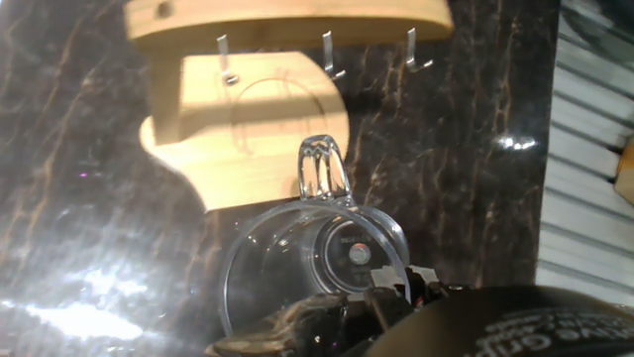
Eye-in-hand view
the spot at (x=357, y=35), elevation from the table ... 0.20m
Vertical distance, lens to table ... 0.43m
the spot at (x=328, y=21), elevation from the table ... 0.22m
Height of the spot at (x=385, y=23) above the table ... 0.22m
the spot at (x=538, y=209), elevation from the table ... 0.00m
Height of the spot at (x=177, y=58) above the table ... 0.18m
